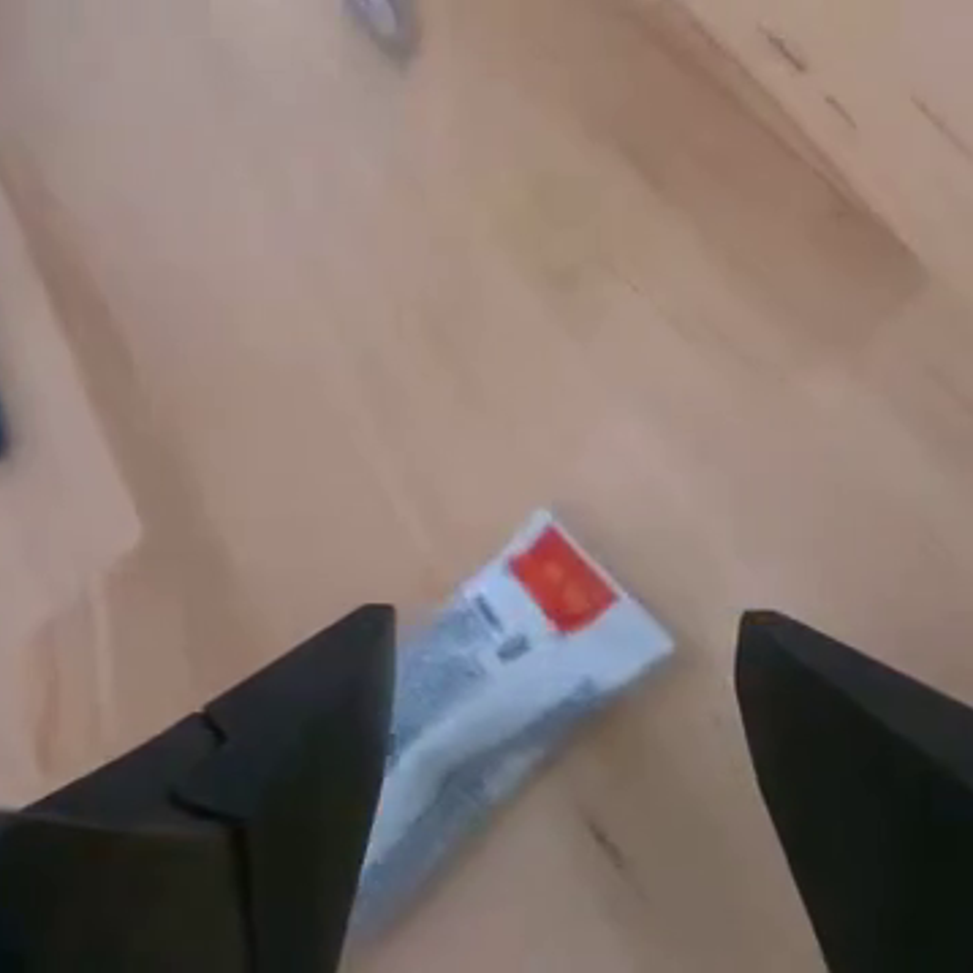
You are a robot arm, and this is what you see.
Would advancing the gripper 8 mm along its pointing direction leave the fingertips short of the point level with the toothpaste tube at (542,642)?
yes
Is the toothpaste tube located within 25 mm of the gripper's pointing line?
yes
